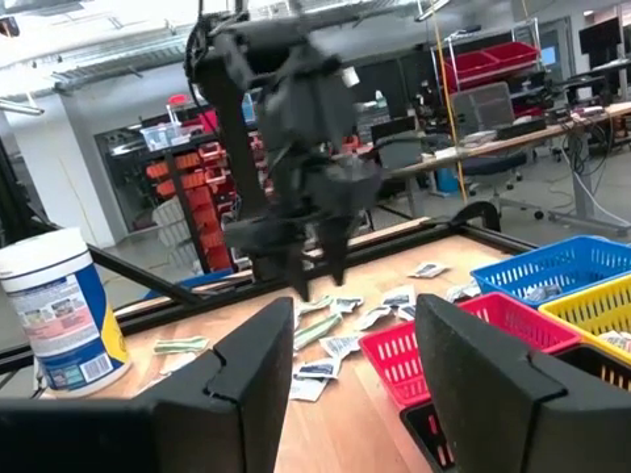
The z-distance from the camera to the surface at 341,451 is 14 in.
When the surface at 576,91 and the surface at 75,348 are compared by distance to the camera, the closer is the surface at 75,348.
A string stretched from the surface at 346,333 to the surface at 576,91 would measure 189 in.
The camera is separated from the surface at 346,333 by 21 in.
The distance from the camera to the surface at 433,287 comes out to 24 in.
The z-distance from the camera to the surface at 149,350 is 25 in.
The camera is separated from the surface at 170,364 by 23 in.
